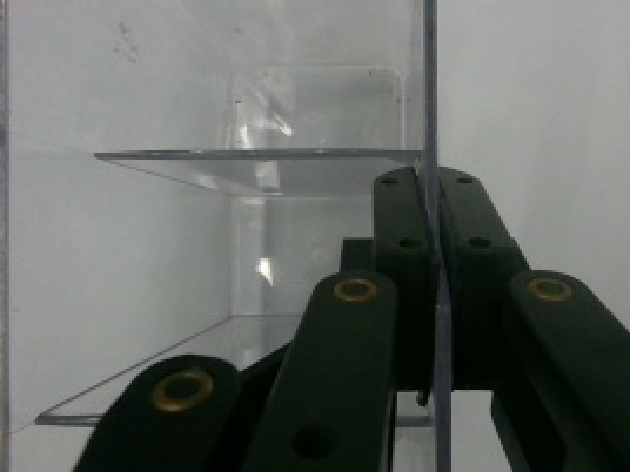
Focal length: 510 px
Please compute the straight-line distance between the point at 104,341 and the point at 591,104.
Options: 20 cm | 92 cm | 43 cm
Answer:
20 cm
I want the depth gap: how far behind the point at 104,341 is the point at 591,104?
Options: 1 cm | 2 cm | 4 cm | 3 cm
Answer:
4 cm
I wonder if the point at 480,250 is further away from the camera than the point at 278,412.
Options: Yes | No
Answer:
Yes
